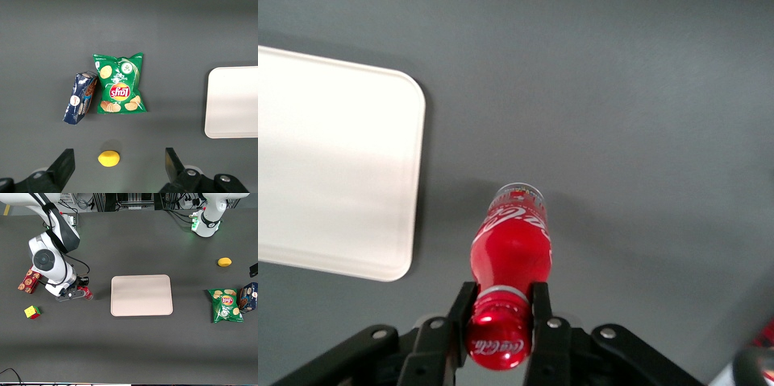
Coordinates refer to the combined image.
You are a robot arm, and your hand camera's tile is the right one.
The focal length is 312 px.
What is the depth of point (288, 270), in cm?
42.4
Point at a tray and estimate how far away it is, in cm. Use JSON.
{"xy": [331, 157], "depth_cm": 38.1}
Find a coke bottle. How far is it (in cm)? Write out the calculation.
Location: (509, 253)
Opposite edges: (472, 275), (547, 278)
Apparent size = √((547 - 472)² + (278 - 275)²) = 75 px
Real size ≈ 4.1 cm
Depth = focal length × real size / apparent size = 312 × 4.1 / 75 = 17.1 cm
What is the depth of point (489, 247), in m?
0.174
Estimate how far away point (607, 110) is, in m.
0.363
